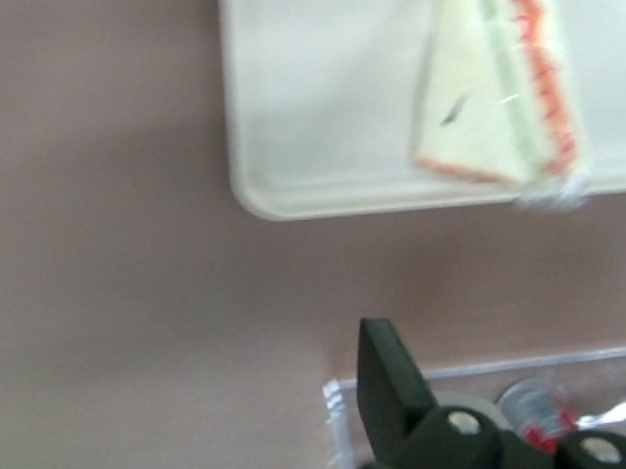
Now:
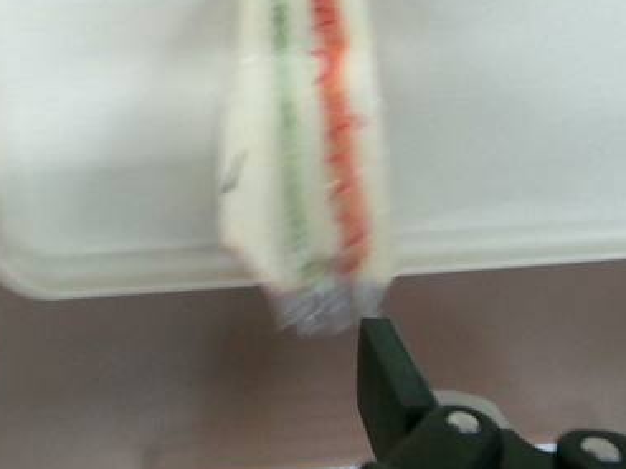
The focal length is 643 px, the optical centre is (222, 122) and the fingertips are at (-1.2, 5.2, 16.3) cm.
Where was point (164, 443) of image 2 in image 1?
[350, 342]
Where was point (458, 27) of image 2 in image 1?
out of view
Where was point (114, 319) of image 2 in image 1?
[325, 238]
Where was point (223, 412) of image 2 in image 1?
[402, 314]
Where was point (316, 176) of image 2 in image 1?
[531, 106]
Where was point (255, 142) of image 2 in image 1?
[476, 85]
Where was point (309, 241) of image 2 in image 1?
[533, 151]
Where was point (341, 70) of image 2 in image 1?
[539, 30]
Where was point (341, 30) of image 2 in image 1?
[535, 1]
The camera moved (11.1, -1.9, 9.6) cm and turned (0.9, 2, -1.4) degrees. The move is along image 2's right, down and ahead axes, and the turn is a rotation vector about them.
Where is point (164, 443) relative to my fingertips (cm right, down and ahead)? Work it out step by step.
Same point in image 1: (350, 342)
Lens distortion: small
Corrected for the turn = (350, 342) rotated by (-0.9, -2, 1.4) degrees = (322, 355)
Parallax in x = 322 - 164 = 158 px
Pixels from centre = 322 - 222 = 100 px
Depth = (focal length * move right - pixels from centre * move ahead) / parallax = (643 * 11.1 - 100 * 9.6) / 158 = (7137.3 - 960) / 158 = 6177.3 / 158 = 39.1 cm
Right of the camera ~ -3.6 cm
Down from the camera ~ 19.7 cm
Offset = (right, down, depth) - fingertips = (-3.6, 19.7, 39.1) - (-1.2, 5.2, 16.3) = (-2.4, 14.5, 22.8) cm
Would the fingertips close on that exact spot? no
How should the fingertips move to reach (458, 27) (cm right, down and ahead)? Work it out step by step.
Same point in image 1: out of view, so can't triangulate
Depth by eye ~ 29.9 cm
Right of the camera = (x - centre x) * depth / focal length = (458 - 222) * 29.9 / 643 = 11.0 cm
Down from the camera = (y - centre y) * depth / focal length = (27 - 122) * 29.9 / 643 = -4.4 cm
Offset = (right, down, depth) - fingertips = (11.0, -4.4, 29.9) - (-1.2, 5.2, 16.3) = (12.2, -9.6, 13.6) cm
Would the fingertips close on that exact spot? no
